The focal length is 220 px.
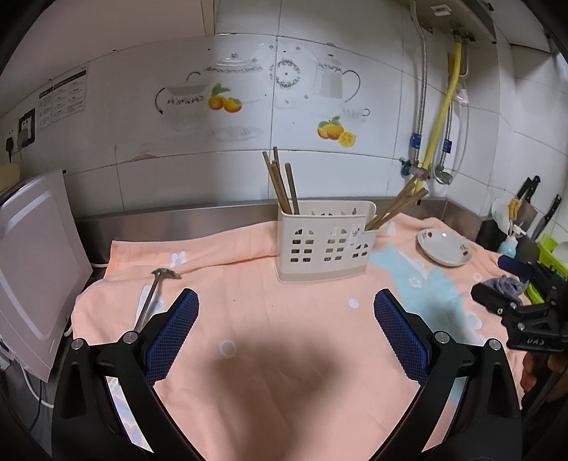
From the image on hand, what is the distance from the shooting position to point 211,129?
365mm

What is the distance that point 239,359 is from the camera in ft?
0.831

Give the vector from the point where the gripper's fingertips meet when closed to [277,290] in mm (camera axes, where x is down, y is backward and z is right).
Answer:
(75, -252, -15)

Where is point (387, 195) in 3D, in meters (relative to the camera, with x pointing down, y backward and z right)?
(-0.095, -0.557, 0.284)

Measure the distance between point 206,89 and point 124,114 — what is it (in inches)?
6.79

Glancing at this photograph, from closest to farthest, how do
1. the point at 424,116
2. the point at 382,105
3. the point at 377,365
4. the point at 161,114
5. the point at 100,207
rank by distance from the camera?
the point at 377,365
the point at 161,114
the point at 100,207
the point at 382,105
the point at 424,116

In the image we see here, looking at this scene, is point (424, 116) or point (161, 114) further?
point (424, 116)

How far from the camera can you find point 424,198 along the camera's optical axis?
23.11 inches

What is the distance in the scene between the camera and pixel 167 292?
33.8cm

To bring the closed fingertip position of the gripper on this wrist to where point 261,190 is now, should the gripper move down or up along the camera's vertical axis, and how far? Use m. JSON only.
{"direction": "up", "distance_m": 0.117}

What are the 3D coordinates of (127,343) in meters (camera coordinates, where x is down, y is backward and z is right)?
(0.044, -0.059, -0.060)

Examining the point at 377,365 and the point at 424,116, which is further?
the point at 424,116

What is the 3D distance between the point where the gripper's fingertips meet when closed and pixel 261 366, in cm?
19.0

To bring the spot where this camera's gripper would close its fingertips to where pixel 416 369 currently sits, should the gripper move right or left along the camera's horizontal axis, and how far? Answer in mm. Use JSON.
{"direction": "right", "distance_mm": 51}

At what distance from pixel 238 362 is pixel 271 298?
0.134 metres

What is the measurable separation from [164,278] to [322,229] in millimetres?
291

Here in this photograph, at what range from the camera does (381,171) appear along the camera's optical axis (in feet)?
1.690

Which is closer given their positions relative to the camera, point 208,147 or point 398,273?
point 208,147

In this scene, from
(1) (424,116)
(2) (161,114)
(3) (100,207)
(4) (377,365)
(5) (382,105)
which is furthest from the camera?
(1) (424,116)

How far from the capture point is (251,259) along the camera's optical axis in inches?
17.94

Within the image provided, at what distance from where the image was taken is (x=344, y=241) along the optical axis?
1.245ft

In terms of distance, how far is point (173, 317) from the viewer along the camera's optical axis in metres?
0.081

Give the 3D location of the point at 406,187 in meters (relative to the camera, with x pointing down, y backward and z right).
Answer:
(-0.074, -0.341, 0.213)

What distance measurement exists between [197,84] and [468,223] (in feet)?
2.758

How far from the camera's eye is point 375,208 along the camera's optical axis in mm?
411

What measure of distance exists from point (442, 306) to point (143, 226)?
2.085 feet

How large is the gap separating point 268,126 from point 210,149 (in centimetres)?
12.2
